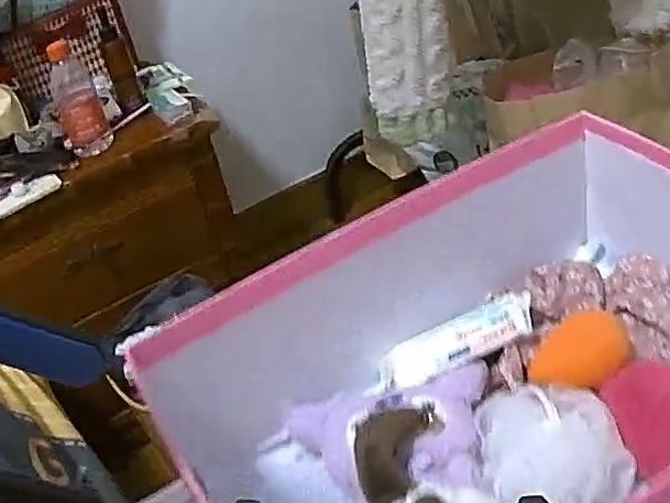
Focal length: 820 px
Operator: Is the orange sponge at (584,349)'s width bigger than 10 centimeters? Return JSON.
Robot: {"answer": false}
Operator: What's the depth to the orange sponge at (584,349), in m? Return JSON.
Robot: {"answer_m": 0.38}
